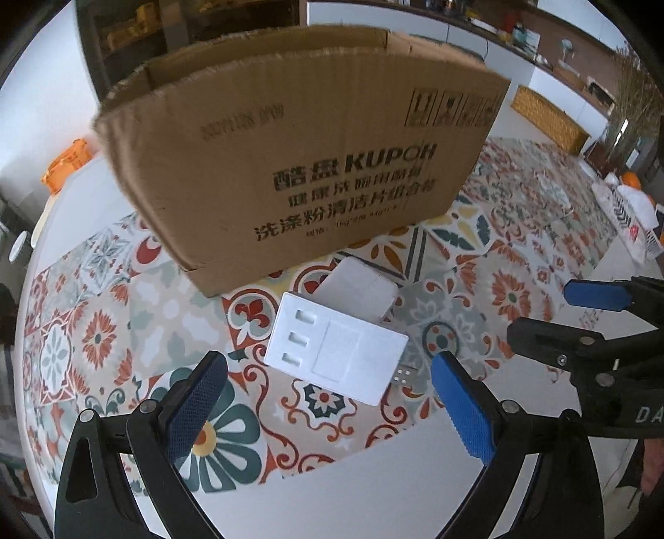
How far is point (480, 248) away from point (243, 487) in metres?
0.277

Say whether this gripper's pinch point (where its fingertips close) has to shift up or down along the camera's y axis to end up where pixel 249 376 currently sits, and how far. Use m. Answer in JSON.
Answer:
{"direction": "down", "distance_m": 0.028}

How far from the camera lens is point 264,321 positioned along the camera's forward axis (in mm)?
175

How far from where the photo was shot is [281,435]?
13.9 centimetres

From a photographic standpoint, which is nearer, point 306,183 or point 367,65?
point 367,65

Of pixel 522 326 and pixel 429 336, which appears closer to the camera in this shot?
pixel 522 326

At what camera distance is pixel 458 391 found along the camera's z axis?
0.080 m

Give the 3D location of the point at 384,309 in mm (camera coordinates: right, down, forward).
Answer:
(33, 17, 151)

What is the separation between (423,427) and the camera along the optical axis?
0.465ft

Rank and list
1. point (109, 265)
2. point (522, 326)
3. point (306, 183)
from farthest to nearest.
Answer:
1. point (109, 265)
2. point (306, 183)
3. point (522, 326)

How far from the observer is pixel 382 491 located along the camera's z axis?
12.1 cm

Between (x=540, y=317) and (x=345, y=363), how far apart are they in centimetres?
19.7

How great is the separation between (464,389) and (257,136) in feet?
0.413

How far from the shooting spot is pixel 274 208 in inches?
5.18

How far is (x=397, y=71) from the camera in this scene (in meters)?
0.082

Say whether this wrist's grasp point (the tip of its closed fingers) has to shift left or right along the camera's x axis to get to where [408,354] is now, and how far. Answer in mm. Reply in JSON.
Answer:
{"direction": "right", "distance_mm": 55}

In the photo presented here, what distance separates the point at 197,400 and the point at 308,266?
13.7 centimetres

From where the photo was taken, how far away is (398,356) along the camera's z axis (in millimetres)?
136

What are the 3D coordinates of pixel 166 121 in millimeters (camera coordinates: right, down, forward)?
(-58, -57, 63)

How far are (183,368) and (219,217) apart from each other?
0.373ft

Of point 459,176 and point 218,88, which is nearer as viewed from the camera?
point 218,88

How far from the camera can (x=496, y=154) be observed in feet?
1.025

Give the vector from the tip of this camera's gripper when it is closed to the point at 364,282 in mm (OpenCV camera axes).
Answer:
(22, -34, 28)

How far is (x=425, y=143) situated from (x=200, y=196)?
129mm

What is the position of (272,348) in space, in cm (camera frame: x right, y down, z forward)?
(-3.4, 4.0, 14.8)

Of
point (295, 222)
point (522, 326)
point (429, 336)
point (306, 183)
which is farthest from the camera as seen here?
point (429, 336)

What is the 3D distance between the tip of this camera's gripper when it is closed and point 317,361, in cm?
1.9
